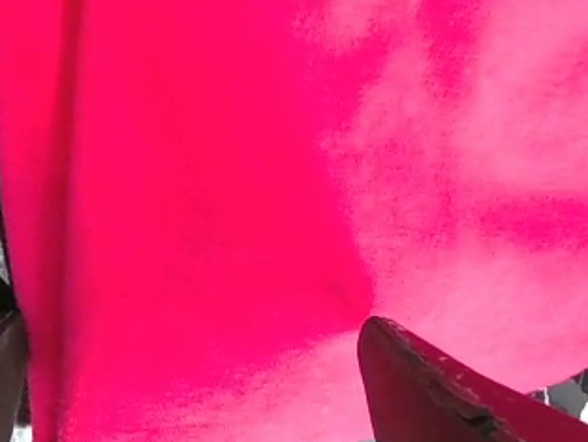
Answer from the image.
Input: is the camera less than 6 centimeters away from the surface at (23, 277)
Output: Nope.
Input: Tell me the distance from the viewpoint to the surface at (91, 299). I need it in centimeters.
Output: 13.0 centimeters.
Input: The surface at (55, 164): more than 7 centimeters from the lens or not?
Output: Yep.
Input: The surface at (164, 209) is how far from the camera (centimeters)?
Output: 13.0 centimeters.
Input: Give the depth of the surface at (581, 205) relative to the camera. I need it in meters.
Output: 0.184 meters.
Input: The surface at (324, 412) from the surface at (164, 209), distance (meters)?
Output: 0.068 meters.
